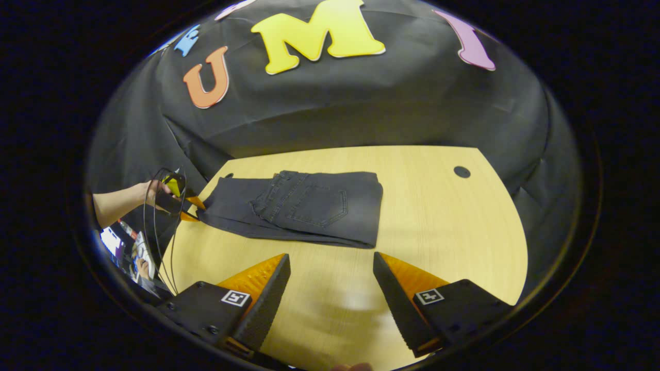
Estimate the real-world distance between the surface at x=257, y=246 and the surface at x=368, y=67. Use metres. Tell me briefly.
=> As the crow flies, the surface at x=257, y=246 to the surface at x=368, y=67 is 0.567 metres.
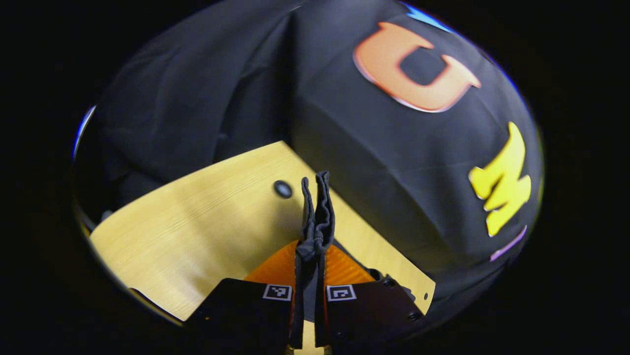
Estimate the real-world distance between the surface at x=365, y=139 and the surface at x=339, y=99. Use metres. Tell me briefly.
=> As the crow flies, the surface at x=365, y=139 to the surface at x=339, y=99 is 0.096 metres.
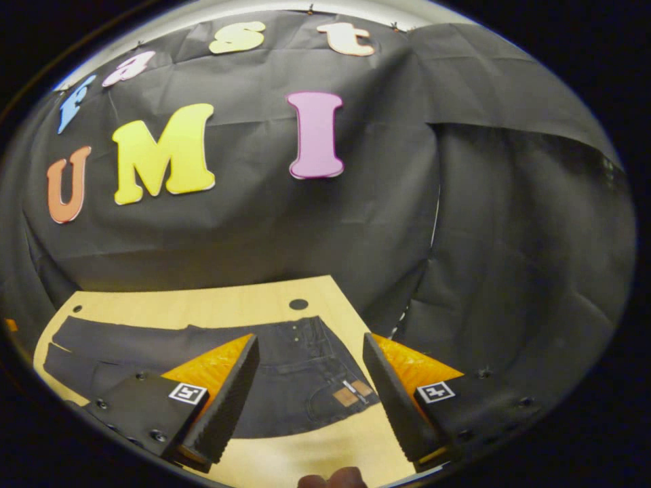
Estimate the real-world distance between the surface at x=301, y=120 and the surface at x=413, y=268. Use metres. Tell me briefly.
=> As the crow flies, the surface at x=301, y=120 to the surface at x=413, y=268 is 0.696 metres.
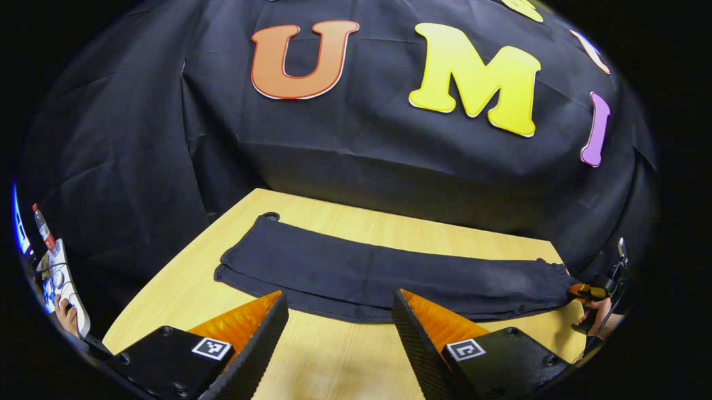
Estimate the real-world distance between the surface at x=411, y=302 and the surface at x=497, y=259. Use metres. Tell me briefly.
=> As the crow flies, the surface at x=411, y=302 to the surface at x=497, y=259 is 0.522 metres.
